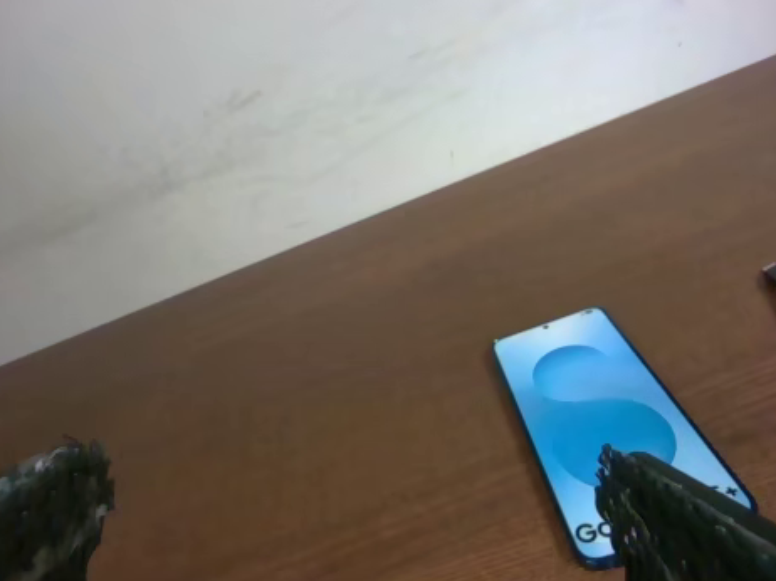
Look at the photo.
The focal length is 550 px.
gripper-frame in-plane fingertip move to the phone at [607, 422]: 5 inches to the right / 5 inches down.
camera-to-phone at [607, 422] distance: 11 inches.
